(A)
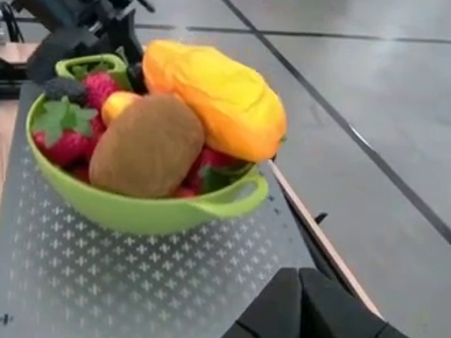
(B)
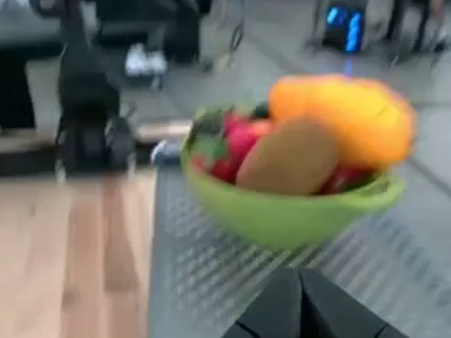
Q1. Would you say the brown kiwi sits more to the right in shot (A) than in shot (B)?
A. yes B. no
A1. B

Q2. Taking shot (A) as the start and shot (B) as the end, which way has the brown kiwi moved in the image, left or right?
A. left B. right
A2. B

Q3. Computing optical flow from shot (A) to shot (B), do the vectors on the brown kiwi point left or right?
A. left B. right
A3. B

